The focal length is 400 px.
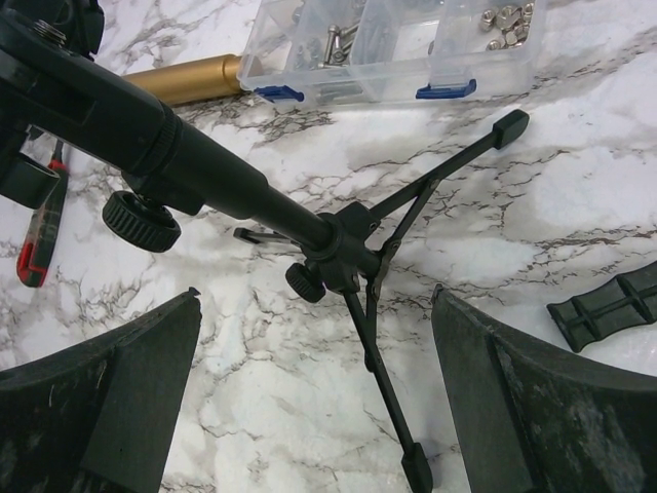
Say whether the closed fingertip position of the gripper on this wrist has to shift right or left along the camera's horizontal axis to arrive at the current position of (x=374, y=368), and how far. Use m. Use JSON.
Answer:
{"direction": "right", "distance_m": 0.026}

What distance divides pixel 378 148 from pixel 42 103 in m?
0.206

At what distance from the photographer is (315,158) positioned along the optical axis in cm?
28.7

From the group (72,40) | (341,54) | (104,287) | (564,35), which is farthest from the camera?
(104,287)

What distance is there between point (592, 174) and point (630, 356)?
0.287 ft

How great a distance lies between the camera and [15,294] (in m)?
0.453

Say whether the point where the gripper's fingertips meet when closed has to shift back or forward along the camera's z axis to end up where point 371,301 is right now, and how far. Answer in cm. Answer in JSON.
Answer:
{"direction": "forward", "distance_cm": 6.4}

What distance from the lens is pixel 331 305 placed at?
25.0cm

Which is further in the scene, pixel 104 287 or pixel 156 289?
pixel 104 287

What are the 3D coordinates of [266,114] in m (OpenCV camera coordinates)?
(-0.053, -0.109, 0.326)

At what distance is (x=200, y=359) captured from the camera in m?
0.290

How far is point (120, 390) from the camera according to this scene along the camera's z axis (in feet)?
0.306

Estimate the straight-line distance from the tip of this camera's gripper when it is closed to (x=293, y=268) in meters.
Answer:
0.048

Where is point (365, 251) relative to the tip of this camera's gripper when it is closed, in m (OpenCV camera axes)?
(0.024, -0.018, 0.056)

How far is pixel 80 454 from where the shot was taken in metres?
0.078

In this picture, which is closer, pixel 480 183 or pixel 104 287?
pixel 480 183

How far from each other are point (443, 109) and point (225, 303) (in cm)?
19.8

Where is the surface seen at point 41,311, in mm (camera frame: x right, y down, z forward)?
(-302, 66, 415)

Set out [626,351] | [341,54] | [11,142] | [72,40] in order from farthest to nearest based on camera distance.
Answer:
[341,54] → [626,351] → [72,40] → [11,142]

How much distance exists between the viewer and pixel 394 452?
20.8cm

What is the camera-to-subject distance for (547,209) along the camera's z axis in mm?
203

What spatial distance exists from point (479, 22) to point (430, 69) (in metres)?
0.064

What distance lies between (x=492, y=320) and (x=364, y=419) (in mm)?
134

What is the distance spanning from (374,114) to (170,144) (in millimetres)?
194

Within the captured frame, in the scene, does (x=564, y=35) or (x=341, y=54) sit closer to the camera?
(x=564, y=35)

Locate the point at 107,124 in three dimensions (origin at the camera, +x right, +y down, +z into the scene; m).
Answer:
(-0.050, -0.028, 0.090)

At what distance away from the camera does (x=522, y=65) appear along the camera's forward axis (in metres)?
0.201
